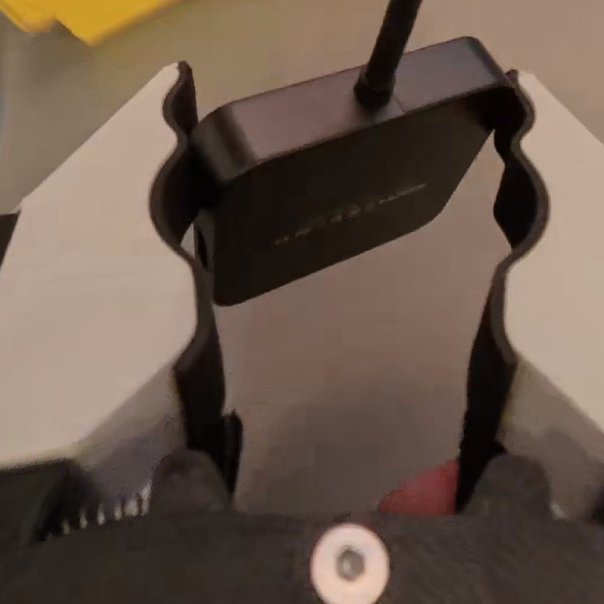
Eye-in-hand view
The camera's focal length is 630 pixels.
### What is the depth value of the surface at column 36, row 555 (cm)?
It's roughly 5.9 cm from the lens.

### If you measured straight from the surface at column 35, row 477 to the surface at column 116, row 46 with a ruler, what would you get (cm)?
33.4 cm

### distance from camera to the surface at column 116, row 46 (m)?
The camera is 0.346 m from the surface at column 116, row 46.

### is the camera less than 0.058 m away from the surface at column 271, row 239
no

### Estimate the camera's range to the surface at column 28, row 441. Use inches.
I'd say 2.8 in.

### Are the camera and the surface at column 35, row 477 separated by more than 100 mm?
no

